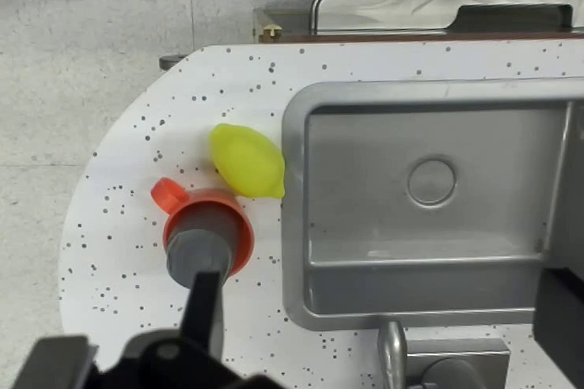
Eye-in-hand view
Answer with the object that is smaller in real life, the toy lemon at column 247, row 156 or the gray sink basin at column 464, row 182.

The toy lemon

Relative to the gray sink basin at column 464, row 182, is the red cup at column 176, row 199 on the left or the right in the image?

Left

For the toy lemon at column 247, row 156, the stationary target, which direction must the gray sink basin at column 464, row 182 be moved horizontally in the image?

Left

